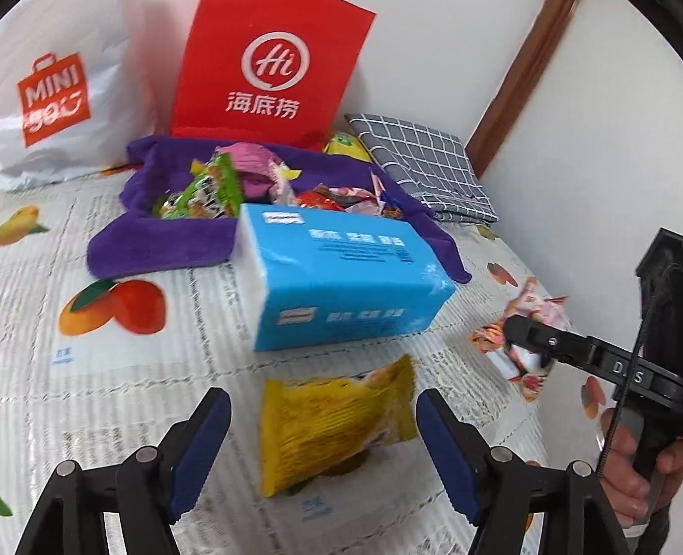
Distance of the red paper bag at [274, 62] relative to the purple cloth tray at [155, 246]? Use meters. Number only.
0.281
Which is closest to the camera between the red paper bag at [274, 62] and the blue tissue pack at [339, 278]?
blue tissue pack
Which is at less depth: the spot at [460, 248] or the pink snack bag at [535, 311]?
pink snack bag at [535, 311]
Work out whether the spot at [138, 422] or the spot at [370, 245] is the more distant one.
spot at [370, 245]
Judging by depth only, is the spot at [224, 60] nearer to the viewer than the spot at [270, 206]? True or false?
false
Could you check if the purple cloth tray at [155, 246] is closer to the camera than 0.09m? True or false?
false
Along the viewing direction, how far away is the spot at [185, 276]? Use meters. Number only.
0.209
